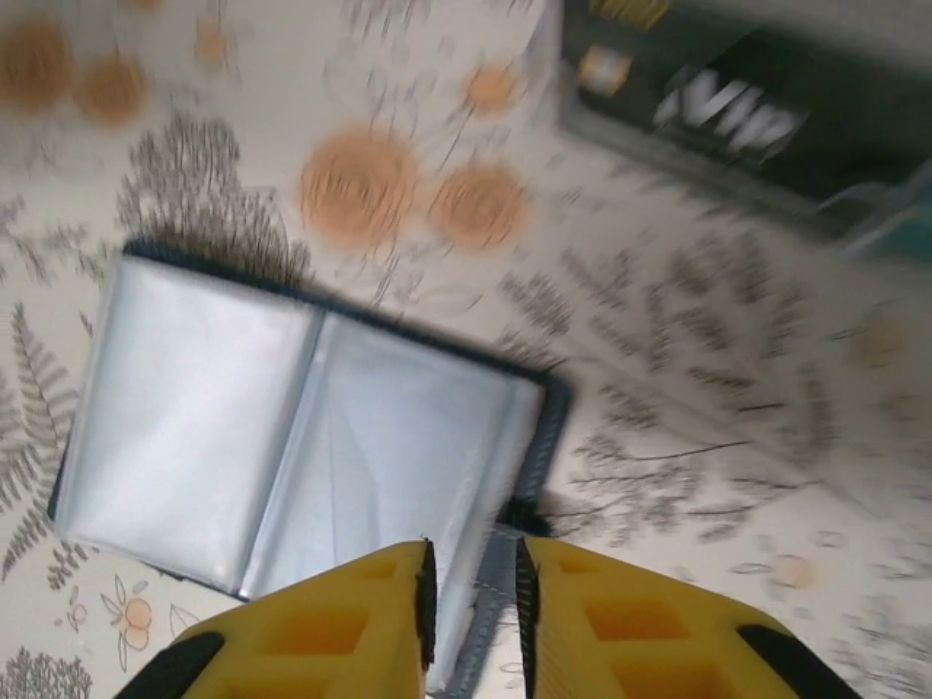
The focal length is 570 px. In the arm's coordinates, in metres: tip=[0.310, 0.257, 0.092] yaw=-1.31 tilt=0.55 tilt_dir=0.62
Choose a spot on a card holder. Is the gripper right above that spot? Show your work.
Card holder: pixel (267, 436)
Going straight down, the gripper lands at: (529, 488)
Offset right in the image ≈ -0.082 m
Offset up in the image ≈ 0.016 m
Image right, in the arm's axes = (cos(yaw), sin(yaw)) = (cos(-1.31), sin(-1.31)) = (0.258, -0.966)
Image up, in the arm's axes = (-sin(yaw), cos(yaw)) = (0.966, 0.258)
Move = offset right × image right + offset up × image up = -0.082 × (0.258, -0.966) + 0.016 × (0.966, 0.258) = (-0.006, 0.083) m
Goal = tip + move = (0.310, 0.257) + (-0.006, 0.083) = (0.304, 0.340) m
Distance to move = √((-0.006)² + 0.083²) = 0.083 m
Lined up (within 0.02 m)? 0.083 ≥ 0.02, so no
